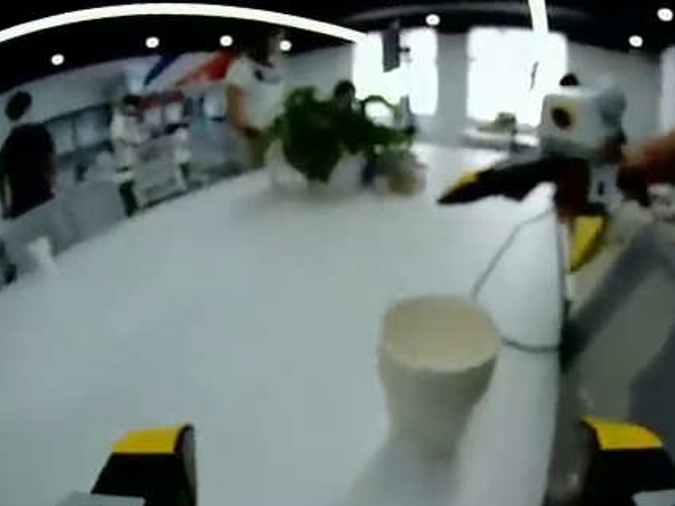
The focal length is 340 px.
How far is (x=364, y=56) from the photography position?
508.6 cm

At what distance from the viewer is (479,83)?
4231 millimetres

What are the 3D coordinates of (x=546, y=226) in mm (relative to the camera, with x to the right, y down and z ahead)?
(460, -68, 643)

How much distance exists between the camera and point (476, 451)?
0.21m

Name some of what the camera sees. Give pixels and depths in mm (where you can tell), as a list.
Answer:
- potted plant (328, 133): 797 mm
- white paper cup (438, 354): 166 mm
- cable (495, 260)
- white table (201, 323): 416 mm

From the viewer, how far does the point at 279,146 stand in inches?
35.39

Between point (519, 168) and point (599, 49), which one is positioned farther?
point (599, 49)

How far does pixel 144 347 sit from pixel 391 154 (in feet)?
2.42

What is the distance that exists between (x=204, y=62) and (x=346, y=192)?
17.538 ft

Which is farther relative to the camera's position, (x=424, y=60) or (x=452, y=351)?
(x=424, y=60)

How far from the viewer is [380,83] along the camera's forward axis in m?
5.12

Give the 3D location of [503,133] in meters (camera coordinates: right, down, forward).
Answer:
(1.885, -1.446, 3.413)

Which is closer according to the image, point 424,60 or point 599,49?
point 599,49

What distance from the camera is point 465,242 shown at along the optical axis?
582 mm

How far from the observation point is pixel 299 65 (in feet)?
19.16

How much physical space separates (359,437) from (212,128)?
18.075 feet

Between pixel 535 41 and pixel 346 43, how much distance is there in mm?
3159

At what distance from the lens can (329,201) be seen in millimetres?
880
